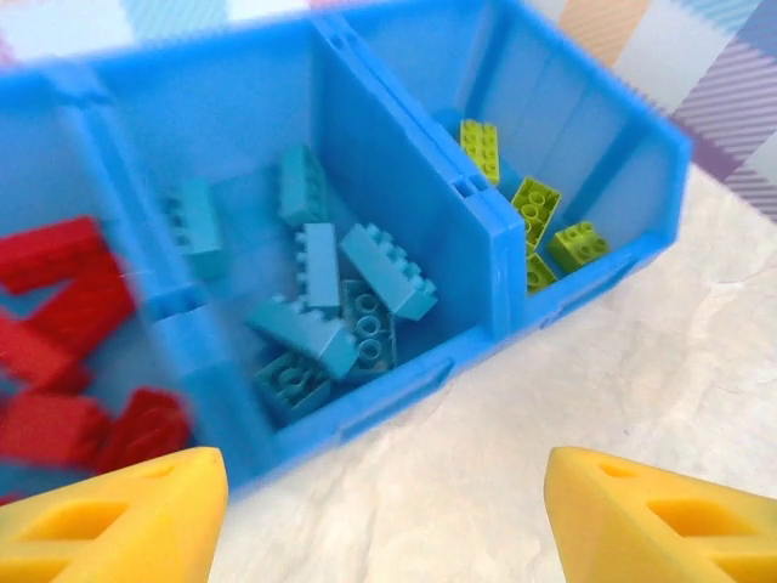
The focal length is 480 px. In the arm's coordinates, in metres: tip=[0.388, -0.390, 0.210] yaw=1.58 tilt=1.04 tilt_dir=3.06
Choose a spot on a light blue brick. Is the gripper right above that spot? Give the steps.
Light blue brick: pixel (304, 330)
Going straight down, the gripper lands at: (332, 555)
Error right in the image: about -0.023 m
Error up in the image: about 0.106 m
Image right, in the arm's axes = (cos(yaw), sin(yaw)) = (cos(1.58), sin(1.58)) = (-0.009, 1.000)
Image up, in the arm's axes = (-sin(yaw), cos(yaw)) = (-1.000, -0.009)
Move = error right * image right + error up * image up = -0.023 * (-0.009, 1.000) + 0.106 * (-1.000, -0.009) = (-0.106, -0.024) m
New position = tip + move = (0.388, -0.390) + (-0.106, -0.024) = (0.282, -0.414) m
Length of the move = sqrt((-0.106)^2 + (-0.024)^2) = 0.109 m
Lined up (within 0.02 m)? 0.109 >= 0.02, so no
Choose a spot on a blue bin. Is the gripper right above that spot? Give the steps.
Blue bin: pixel (362, 85)
Going straight down, the gripper lands at: (332, 555)
Error right in the image: about 0.000 m
Error up in the image: about 0.235 m
Image right, in the arm's axes = (cos(yaw), sin(yaw)) = (cos(1.58), sin(1.58)) = (-0.009, 1.000)
Image up, in the arm's axes = (-sin(yaw), cos(yaw)) = (-1.000, -0.009)
Move = error right * image right + error up * image up = 0.000 * (-0.009, 1.000) + 0.235 * (-1.000, -0.009) = (-0.235, -0.002) m
New position = tip + move = (0.388, -0.390) + (-0.235, -0.002) = (0.153, -0.392) m
Length of the move = sqrt((-0.235)^2 + (-0.002)^2) = 0.235 m
Lined up (within 0.02 m)? 0.235 >= 0.02, so no
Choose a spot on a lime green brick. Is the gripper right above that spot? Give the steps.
Lime green brick: pixel (576, 245)
Going straight down, the gripper lands at: (332, 555)
Error right in the image: about 0.170 m
Error up in the image: about 0.199 m
Image right, in the arm's axes = (cos(yaw), sin(yaw)) = (cos(1.58), sin(1.58)) = (-0.009, 1.000)
Image up, in the arm's axes = (-sin(yaw), cos(yaw)) = (-1.000, -0.009)
Move = error right * image right + error up * image up = 0.170 * (-0.009, 1.000) + 0.199 * (-1.000, -0.009) = (-0.201, 0.168) m
New position = tip + move = (0.388, -0.390) + (-0.201, 0.168) = (0.187, -0.222) m
Length of the move = sqrt((-0.201)^2 + 0.168^2) = 0.262 m
Lined up (within 0.02 m)? 0.262 >= 0.02, so no
